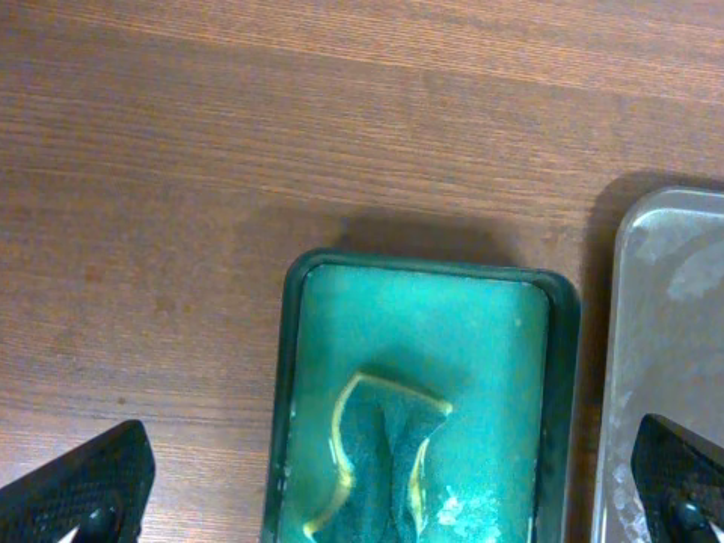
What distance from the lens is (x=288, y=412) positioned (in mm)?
338

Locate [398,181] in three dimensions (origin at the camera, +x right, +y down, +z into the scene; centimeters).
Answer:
(2.7, -6.5, 35.3)

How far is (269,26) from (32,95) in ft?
0.566

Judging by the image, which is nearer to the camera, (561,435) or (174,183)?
(561,435)

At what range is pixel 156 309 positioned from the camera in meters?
0.347

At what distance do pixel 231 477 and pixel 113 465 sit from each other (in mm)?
280

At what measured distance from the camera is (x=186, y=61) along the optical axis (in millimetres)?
359

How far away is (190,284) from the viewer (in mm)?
348

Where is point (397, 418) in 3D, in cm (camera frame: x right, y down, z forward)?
(2.3, 9.4, 31.2)

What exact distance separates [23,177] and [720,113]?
513 millimetres

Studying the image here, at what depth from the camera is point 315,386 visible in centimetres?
33.9

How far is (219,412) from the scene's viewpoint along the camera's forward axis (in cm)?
34.3

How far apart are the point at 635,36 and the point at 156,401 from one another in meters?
0.442

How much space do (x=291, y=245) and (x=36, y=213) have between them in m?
0.176

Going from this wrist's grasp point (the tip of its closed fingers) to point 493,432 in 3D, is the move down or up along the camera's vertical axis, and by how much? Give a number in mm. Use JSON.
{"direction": "down", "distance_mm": 78}

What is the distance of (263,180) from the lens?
353mm

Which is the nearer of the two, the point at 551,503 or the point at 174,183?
the point at 551,503

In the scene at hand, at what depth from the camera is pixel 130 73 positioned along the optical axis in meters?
0.358

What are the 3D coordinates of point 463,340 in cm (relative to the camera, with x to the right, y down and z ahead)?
(7.2, 4.8, 34.0)

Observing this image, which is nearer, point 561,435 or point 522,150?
point 561,435

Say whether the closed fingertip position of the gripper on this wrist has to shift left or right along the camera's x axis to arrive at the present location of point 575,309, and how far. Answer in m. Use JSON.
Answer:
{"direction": "right", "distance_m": 0.134}

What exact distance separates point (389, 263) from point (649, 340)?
20.0 cm

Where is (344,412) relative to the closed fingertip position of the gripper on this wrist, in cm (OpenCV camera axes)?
(-1.7, 5.7, 22.4)

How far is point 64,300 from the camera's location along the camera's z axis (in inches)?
13.70

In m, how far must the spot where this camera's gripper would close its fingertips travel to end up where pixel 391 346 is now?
0.246
